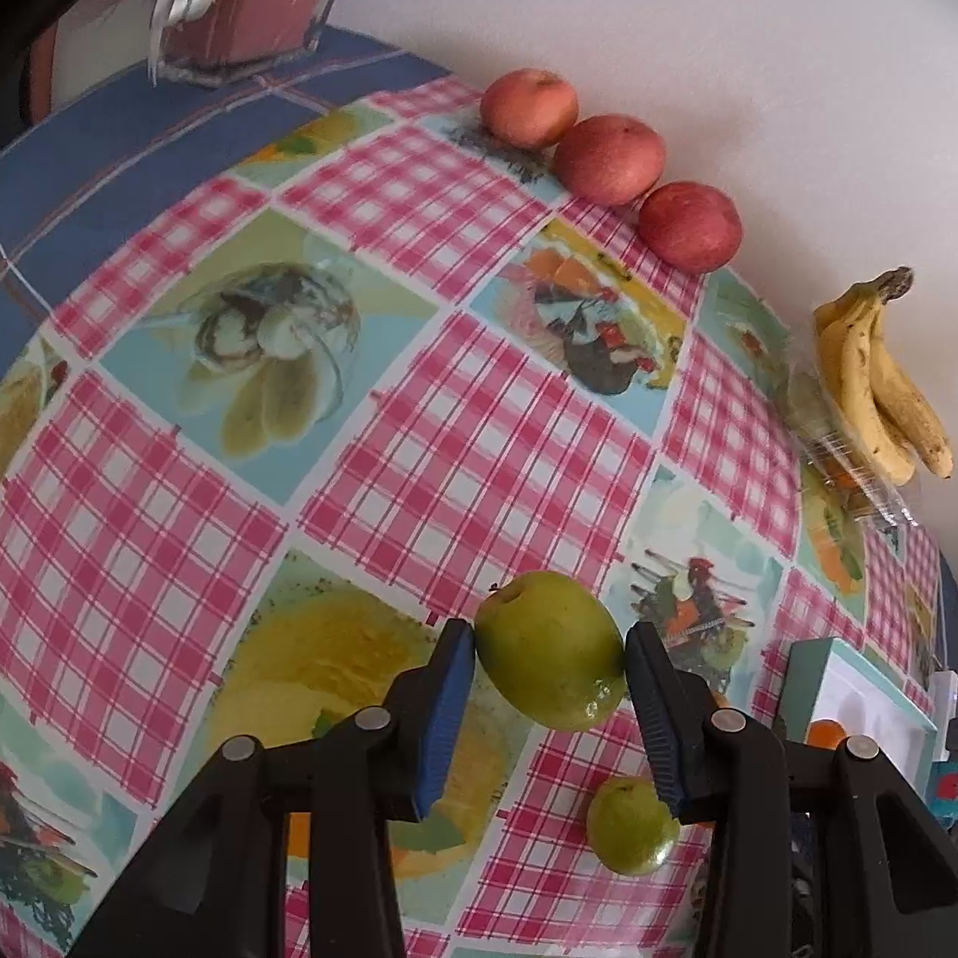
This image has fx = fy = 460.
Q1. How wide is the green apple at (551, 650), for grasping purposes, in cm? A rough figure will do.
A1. 3

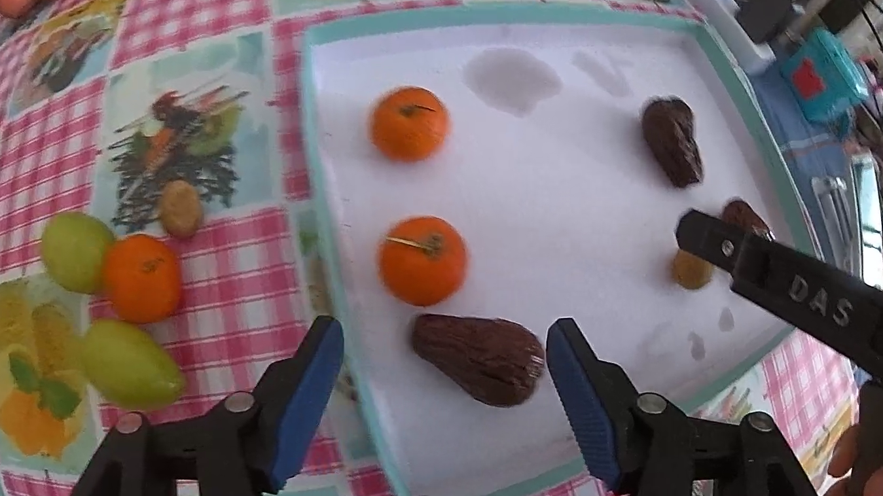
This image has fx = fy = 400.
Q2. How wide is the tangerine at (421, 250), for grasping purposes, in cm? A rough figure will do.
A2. 3

